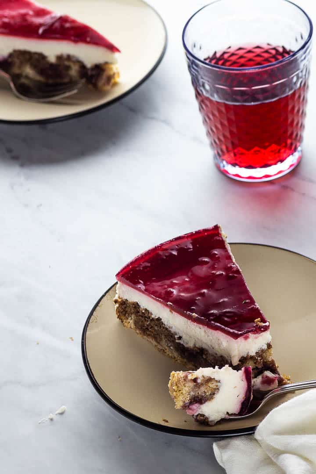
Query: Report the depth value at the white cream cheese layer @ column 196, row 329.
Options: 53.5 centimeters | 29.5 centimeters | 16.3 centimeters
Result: 53.5 centimeters
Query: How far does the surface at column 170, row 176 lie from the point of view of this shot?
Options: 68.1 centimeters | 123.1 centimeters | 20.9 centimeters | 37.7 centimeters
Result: 68.1 centimeters
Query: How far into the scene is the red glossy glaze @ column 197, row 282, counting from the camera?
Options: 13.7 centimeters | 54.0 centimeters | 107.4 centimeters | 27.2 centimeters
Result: 54.0 centimeters
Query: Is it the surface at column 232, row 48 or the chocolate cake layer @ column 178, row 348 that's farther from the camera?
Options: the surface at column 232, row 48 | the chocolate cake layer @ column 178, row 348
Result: the surface at column 232, row 48
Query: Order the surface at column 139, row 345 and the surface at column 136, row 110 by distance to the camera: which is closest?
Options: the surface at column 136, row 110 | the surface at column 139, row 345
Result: the surface at column 139, row 345
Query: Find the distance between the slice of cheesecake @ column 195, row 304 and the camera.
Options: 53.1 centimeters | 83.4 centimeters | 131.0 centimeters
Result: 53.1 centimeters
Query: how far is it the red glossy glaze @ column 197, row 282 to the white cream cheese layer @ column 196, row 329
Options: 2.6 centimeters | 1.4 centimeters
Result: 2.6 centimeters
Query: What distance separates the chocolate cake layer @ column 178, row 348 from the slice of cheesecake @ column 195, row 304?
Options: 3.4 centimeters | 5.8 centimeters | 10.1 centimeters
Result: 3.4 centimeters
